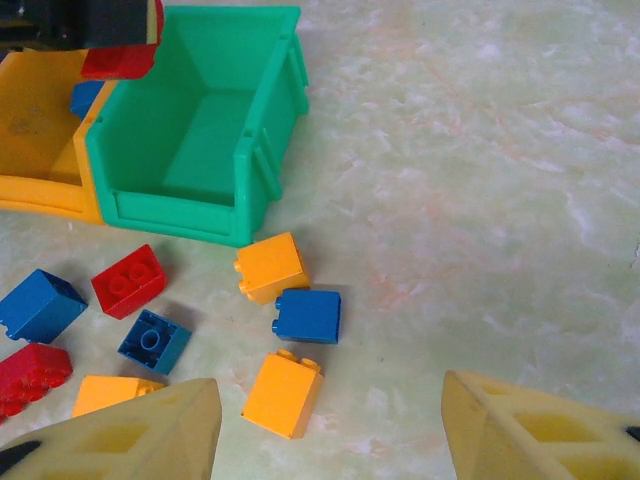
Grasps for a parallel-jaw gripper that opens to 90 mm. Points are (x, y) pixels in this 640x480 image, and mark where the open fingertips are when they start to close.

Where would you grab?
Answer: [[251, 377], [331, 411]]

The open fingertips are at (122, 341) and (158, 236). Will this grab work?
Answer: No

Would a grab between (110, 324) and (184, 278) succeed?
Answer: Yes

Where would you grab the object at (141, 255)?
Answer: [[110, 328], [185, 272]]

